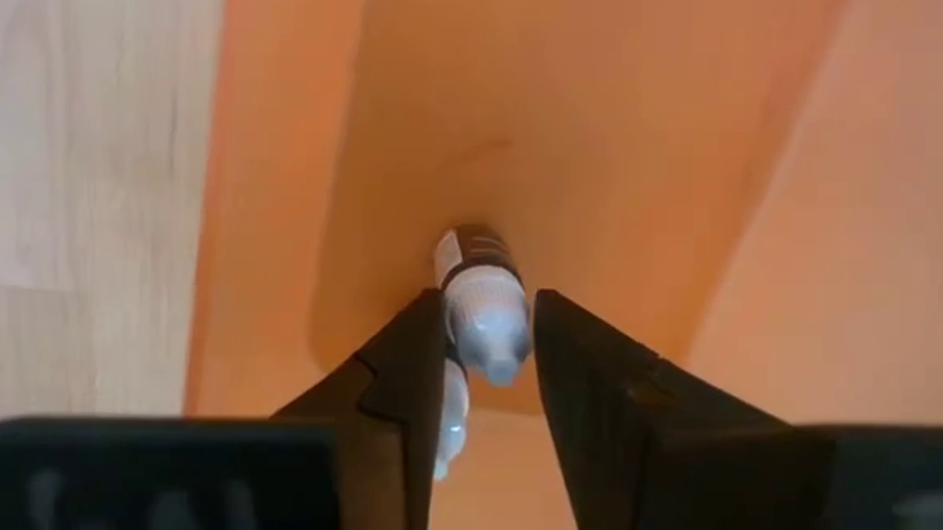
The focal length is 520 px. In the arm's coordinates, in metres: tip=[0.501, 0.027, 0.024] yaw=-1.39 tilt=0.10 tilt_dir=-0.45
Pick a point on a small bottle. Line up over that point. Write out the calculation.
Small bottle: at (476, 273)
Where the gripper would land: (486, 330)
Error right in the image ≈ -0.003 m
Error up in the image ≈ 0.013 m
Image right, in the arm's axes = (cos(yaw), sin(yaw)) = (cos(-1.39), sin(-1.39)) = (0.180, -0.984)
Image up, in the arm's axes = (-sin(yaw), cos(yaw)) = (0.984, 0.180)
Move = error right * image right + error up * image up = -0.003 * (0.180, -0.984) + 0.013 * (0.984, 0.180) = (0.012, 0.005) m
New position = tip + move = (0.501, 0.027) + (0.012, 0.005) = (0.513, 0.032) m
Length of the move = sqrt(0.012^2 + 0.005^2) = 0.013 m
Already lined up (within 0.02 m)? 0.013 < 0.02, so yes
